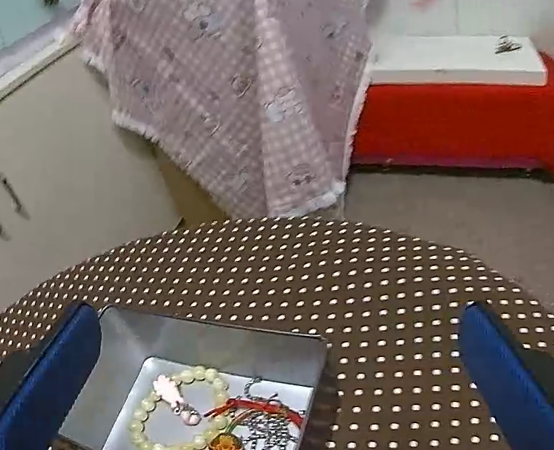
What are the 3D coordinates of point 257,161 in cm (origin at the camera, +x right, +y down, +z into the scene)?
(-4.6, -15.1, 105.5)

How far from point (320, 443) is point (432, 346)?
10.0 centimetres

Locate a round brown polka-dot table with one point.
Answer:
(389,288)

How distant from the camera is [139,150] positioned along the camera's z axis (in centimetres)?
120.2

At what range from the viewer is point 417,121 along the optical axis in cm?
130.7

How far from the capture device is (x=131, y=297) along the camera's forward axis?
36.3 cm

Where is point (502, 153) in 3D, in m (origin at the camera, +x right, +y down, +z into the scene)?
(0.712, -0.214, 1.279)

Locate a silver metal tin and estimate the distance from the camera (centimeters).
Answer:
(120, 365), 27.9 centimeters

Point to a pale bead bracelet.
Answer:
(171, 408)

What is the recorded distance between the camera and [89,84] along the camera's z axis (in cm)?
99.3

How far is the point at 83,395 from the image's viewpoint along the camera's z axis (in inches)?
9.60

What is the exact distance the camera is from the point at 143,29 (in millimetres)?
950

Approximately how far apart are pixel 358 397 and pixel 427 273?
0.354ft

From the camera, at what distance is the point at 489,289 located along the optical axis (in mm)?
292

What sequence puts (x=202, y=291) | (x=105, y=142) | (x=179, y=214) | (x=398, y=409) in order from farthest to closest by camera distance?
(x=179, y=214), (x=105, y=142), (x=202, y=291), (x=398, y=409)

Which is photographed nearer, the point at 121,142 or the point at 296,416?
the point at 296,416

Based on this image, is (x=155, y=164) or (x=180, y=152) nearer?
(x=180, y=152)

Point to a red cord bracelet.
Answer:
(262,448)

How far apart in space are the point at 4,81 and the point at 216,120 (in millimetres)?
507

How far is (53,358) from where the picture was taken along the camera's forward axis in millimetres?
84

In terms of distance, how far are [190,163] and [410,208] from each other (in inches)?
27.11
